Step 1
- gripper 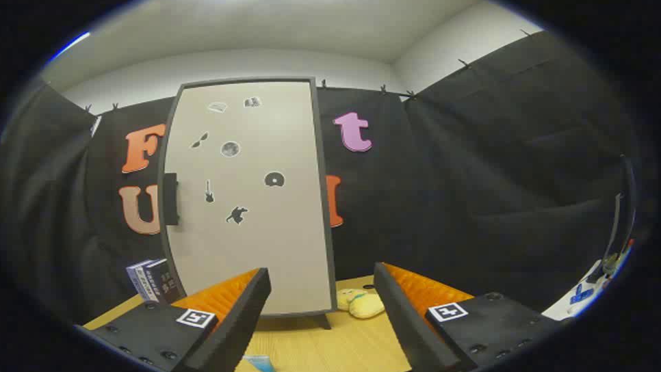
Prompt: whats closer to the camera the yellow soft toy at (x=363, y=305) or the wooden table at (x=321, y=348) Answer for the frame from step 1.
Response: The wooden table

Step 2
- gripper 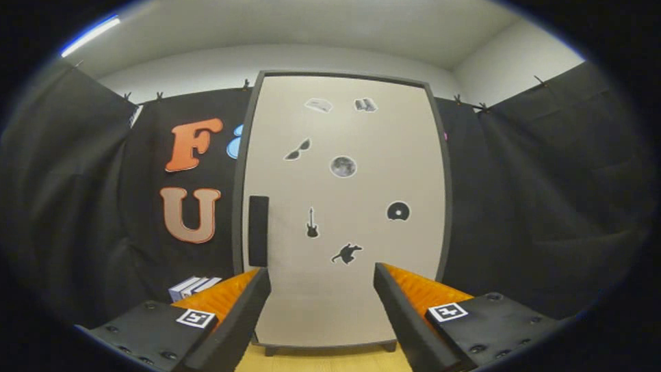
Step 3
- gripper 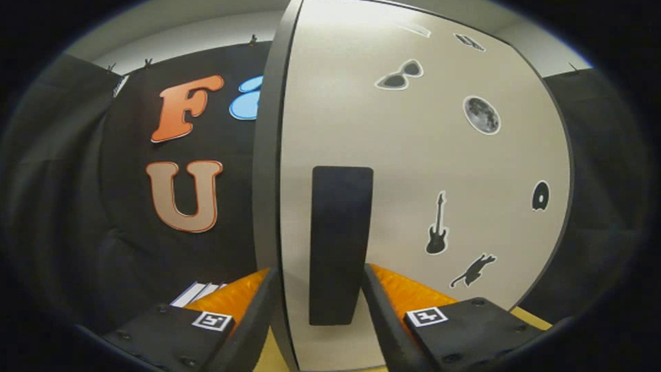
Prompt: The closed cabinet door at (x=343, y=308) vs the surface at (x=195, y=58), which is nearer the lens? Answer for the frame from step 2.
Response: The closed cabinet door at (x=343, y=308)

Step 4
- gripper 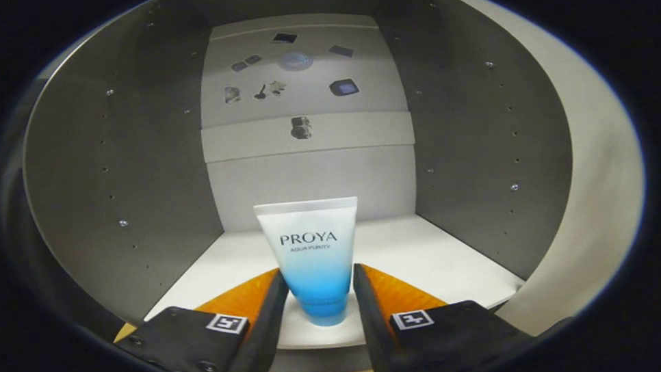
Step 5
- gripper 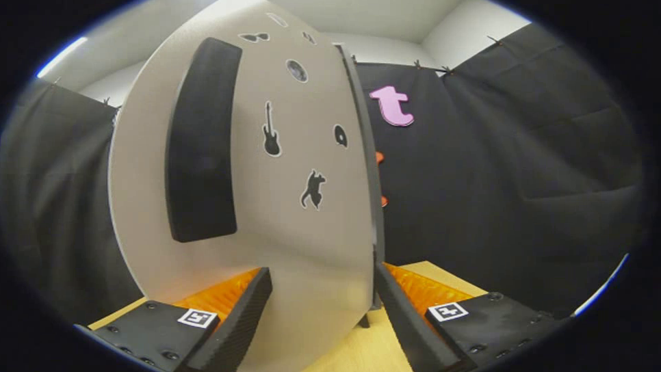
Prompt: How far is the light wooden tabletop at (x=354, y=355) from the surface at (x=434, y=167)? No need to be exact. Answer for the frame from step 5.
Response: 98cm

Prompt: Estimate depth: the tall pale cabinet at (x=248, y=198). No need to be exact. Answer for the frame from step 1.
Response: 47cm

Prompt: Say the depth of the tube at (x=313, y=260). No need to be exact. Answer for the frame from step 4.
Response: 12cm

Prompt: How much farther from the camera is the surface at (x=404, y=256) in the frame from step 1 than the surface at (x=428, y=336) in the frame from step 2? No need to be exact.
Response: 123cm

